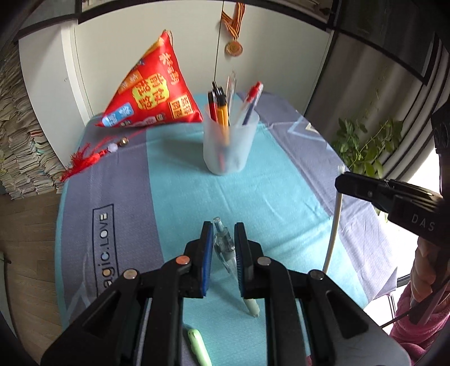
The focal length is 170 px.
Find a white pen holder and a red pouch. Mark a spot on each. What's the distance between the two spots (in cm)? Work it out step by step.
White pen holder: pixel (225, 155), depth ≈ 23.8 cm
Red pouch: pixel (153, 94), depth ≈ 25.2 cm
Gap in the image plane ≈ 16.9 cm
Depth gap = 25.2 - 23.8 = 1.4 cm
Total distance = sqrt(gap in the image plane^2 + depth gap^2) = sqrt(16.9^2 + 1.4^2) = 17.0 cm
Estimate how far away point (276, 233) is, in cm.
22.2
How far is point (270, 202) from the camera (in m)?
0.252
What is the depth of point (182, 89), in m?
0.284
